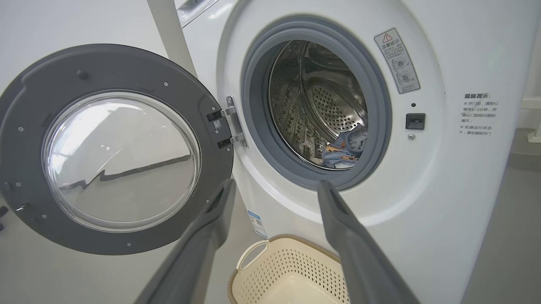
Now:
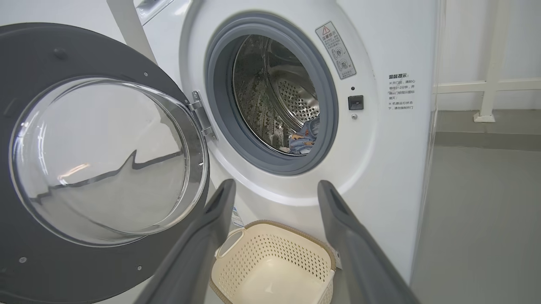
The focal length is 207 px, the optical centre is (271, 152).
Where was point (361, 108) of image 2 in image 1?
[421, 127]
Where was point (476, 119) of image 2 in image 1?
[530, 139]
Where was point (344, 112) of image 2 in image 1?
[399, 131]
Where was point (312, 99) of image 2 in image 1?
[348, 108]
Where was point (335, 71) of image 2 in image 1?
[393, 85]
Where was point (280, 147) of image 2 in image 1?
[311, 158]
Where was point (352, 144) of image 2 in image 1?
[404, 166]
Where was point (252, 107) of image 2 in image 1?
[284, 114]
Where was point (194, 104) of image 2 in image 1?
[228, 110]
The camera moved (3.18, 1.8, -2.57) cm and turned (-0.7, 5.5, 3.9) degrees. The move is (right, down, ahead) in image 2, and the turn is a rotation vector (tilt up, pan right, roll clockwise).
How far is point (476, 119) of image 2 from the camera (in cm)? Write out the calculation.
In image 1: (530, 139)
Lens distortion: too large to triangulate
Depth by eye ≈ 81.4 cm
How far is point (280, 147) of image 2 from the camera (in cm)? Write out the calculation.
In image 1: (311, 158)
Lens distortion: small
Without the rotation = (311, 158) rotated by (0.7, -5.5, -3.9) degrees = (291, 153)
Disparity in x = 291 - 280 = 11 px
Pixels from centre = 291 - 271 = 20 px
Depth = (focal length × move right - pixels from centre × move ahead) / disparity = (207 × 3.18 - 20 × (-2.57)) / 11 = (658.26 - (-51.4)) / 11 = 709.66 / 11 = 64.5 cm
